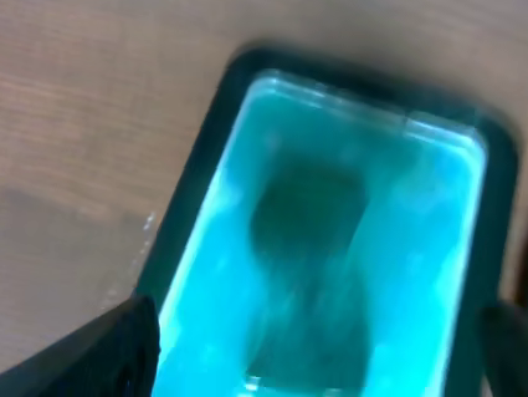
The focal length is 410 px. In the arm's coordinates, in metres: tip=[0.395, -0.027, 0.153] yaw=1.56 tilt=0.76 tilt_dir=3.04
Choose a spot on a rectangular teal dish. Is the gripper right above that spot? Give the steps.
Rectangular teal dish: pixel (201, 161)
Spot straight below the gripper: (293, 306)
Error right in the picture ≈ -0.061 m
Error up in the picture ≈ 0.085 m
Picture right, in the arm's axes = (cos(yaw), sin(yaw)) = (cos(1.56), sin(1.56)) = (0.011, 1.000)
Picture up, in the arm's axes = (-sin(yaw), cos(yaw)) = (-1.000, 0.011)
Move = error right · picture right + error up · picture up = -0.061 · (0.011, 1.000) + 0.085 · (-1.000, 0.011) = (-0.086, -0.060) m
Target = tip + move = (0.395, -0.027) + (-0.086, -0.060) = (0.309, -0.087) m
Distance to move = √((-0.086)² + (-0.060)²) = 0.105 m
Lined up (within 0.02 m)? 0.105 ≥ 0.02, so no
